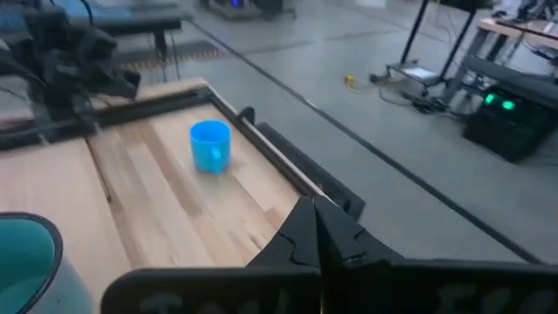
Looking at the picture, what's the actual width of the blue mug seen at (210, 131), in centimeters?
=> 7.9 cm
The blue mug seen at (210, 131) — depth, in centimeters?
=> 62.3 cm
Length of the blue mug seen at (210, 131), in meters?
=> 0.114 m
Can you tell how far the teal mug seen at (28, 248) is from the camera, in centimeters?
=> 35.8 cm
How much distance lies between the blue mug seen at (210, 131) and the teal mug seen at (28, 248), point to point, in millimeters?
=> 359 mm
